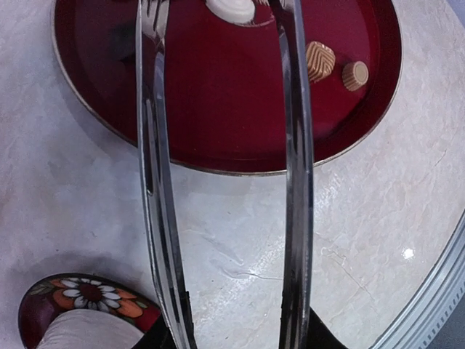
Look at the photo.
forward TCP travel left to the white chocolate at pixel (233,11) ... 13.8 centimetres.
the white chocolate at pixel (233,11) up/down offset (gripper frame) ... 12.4 centimetres up.
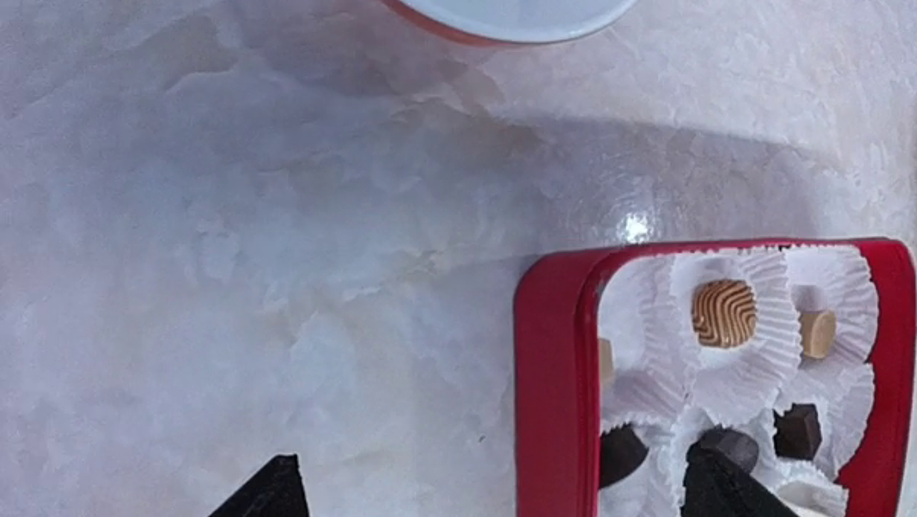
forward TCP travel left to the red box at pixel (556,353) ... 6.5 centimetres.
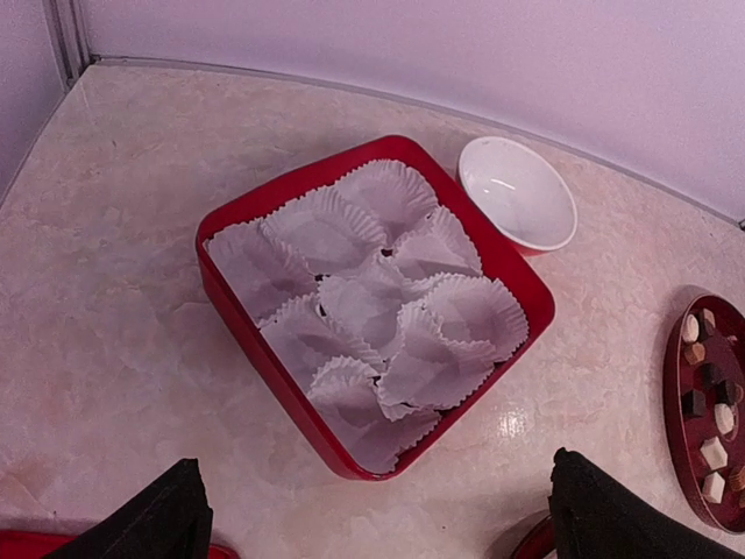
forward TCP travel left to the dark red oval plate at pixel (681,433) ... 13.6 centimetres.
